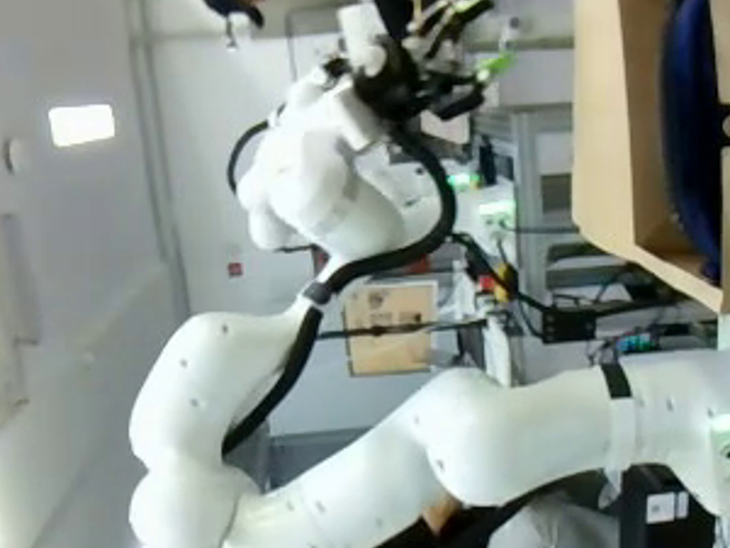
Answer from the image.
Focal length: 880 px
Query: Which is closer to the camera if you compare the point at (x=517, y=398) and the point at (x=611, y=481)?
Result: point at (x=517, y=398)
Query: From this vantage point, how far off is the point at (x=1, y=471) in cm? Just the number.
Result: 303
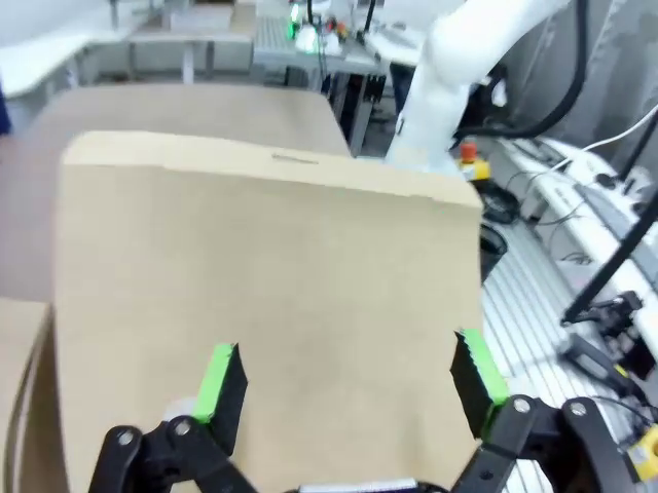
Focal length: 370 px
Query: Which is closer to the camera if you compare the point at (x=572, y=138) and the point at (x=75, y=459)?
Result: point at (x=75, y=459)
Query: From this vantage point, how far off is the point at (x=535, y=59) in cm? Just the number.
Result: 223
